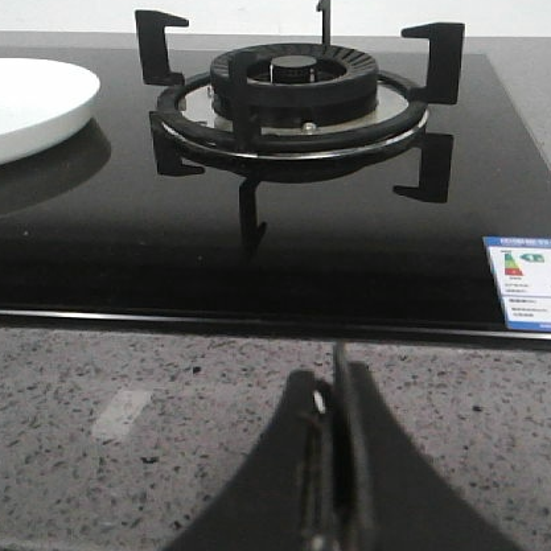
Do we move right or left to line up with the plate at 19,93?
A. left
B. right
A.
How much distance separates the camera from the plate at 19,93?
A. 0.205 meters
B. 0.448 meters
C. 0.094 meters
B.
